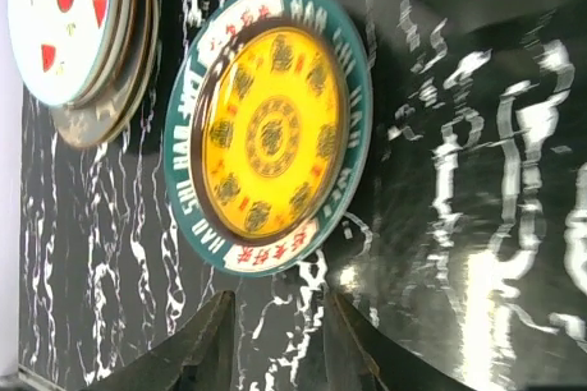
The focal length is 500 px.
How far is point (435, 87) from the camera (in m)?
0.275
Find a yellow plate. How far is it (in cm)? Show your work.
Pixel: (271, 128)
Endpoints: (261, 243), (278, 24)
Size in the image = √((278 − 261)² + (243 − 24)²) = 220 px
Real size ≈ 14.4 cm
Depth = focal length × real size ÷ size in the image = 500 × 14.4 ÷ 220 = 32.7 cm
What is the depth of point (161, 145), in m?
0.458
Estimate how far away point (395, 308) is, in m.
0.292
